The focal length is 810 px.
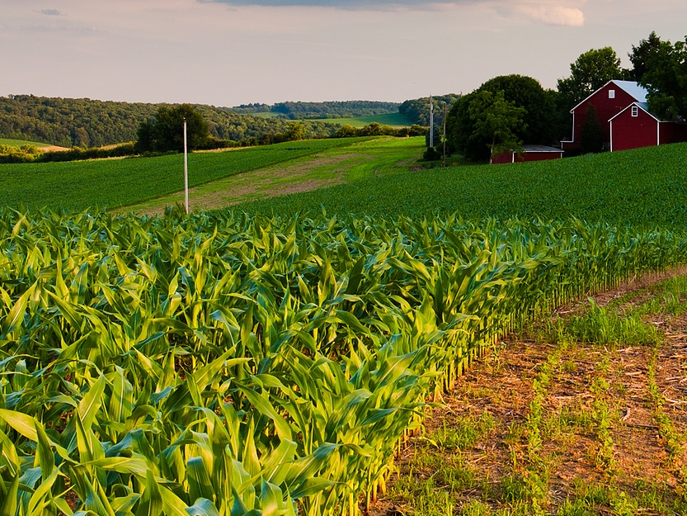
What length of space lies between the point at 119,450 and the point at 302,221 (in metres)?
9.08

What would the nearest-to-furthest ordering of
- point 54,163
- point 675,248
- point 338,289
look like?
point 338,289 → point 675,248 → point 54,163

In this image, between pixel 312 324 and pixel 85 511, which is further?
pixel 312 324

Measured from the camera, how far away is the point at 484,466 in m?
5.61

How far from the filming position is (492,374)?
805 cm

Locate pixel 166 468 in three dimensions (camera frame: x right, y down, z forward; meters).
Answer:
(-0.68, 0.80, 3.16)

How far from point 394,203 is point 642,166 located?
1581 centimetres

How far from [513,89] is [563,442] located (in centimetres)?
6968

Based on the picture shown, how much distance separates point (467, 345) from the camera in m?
7.90

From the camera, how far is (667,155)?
46800 millimetres

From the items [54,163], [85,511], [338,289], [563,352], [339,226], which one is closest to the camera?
[85,511]

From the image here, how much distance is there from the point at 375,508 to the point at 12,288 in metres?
3.76

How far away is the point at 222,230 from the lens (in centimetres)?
1017

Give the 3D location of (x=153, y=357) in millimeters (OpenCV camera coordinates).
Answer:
(-1214, 629, 5241)

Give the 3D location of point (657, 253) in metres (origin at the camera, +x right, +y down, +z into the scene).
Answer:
(5.67, -0.09, 14.74)

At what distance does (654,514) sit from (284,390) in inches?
95.6

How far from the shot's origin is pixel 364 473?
15.8 feet

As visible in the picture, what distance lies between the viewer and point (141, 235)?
9.57m

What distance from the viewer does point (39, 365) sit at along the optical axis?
17.5 ft

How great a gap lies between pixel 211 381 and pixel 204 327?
1146mm

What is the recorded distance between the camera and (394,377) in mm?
4714

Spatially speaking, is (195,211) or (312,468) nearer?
(312,468)

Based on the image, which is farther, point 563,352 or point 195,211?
point 195,211
